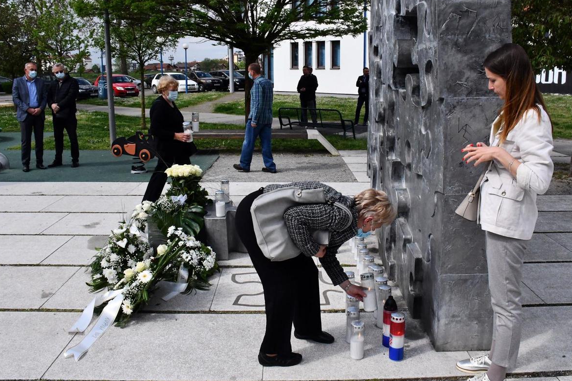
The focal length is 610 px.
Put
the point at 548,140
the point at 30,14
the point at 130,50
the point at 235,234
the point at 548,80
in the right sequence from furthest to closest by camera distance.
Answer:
1. the point at 30,14
2. the point at 548,80
3. the point at 130,50
4. the point at 235,234
5. the point at 548,140

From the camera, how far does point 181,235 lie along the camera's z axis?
567 centimetres

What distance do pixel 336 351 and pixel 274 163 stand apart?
673 cm

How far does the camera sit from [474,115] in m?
3.85

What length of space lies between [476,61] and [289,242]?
1.65 metres

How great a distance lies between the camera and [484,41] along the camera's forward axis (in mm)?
3798

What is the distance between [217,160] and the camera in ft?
40.2

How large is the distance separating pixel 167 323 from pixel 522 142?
293 centimetres

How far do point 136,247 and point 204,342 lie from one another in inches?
54.1

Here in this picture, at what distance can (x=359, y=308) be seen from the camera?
487cm

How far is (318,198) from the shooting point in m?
3.51

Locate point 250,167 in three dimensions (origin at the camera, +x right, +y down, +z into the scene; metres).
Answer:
(-0.66, -0.43, 11.18)

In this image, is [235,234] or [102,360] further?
[235,234]

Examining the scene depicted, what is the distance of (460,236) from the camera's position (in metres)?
3.99

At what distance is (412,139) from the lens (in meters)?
4.67

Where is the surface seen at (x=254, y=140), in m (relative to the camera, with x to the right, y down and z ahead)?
(-0.55, -0.88, 10.63)

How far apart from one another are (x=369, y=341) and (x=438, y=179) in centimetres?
130

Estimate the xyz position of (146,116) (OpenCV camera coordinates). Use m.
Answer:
(-5.32, -2.84, 23.18)

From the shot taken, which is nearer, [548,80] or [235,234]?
[235,234]

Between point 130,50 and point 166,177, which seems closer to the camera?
point 166,177

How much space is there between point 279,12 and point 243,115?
10051 millimetres

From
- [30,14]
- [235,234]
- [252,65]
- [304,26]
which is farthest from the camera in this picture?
[30,14]

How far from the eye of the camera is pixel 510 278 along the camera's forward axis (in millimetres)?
3501
